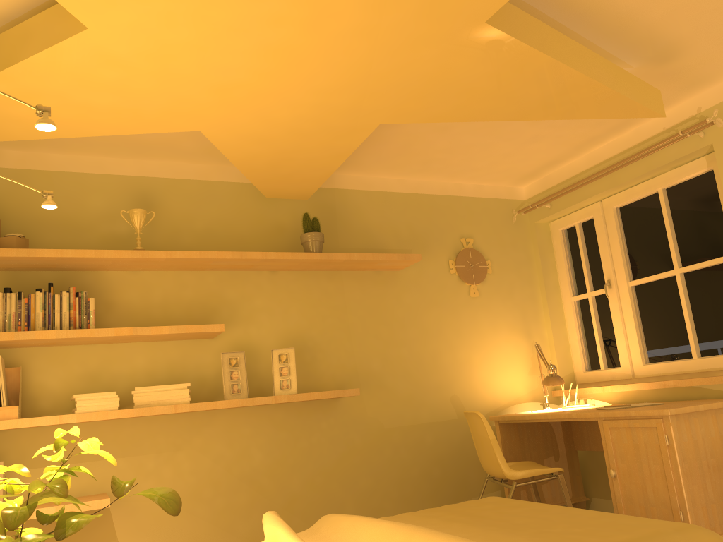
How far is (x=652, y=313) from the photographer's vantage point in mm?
4002

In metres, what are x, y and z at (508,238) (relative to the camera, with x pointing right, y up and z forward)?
(1.10, 0.25, 4.70)

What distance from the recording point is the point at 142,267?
343 cm

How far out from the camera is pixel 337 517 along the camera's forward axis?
7.88ft

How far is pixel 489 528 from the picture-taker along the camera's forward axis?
2.15 meters

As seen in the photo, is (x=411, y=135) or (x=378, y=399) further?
(x=378, y=399)

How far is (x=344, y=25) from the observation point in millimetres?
2137

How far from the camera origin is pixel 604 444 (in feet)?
10.8

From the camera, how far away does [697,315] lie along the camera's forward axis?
3.72 metres

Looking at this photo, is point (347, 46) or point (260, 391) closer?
point (347, 46)

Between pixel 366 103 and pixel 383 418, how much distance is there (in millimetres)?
2060

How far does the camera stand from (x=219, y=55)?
2241 mm

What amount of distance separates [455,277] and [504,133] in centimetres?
109

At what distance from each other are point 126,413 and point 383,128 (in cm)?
203

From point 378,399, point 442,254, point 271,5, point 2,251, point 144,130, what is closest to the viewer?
point 271,5

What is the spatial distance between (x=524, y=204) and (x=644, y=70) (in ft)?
5.70

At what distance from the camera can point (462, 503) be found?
107 inches

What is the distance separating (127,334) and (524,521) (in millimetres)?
2043

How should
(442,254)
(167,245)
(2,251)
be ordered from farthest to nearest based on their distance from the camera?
(442,254) → (167,245) → (2,251)

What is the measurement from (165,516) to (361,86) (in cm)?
239

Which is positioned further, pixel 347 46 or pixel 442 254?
pixel 442 254

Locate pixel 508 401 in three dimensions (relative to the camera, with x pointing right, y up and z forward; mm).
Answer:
(1020, -912, 4360)

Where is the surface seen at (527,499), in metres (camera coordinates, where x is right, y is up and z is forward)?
(1.07, -1.48, 4.05)
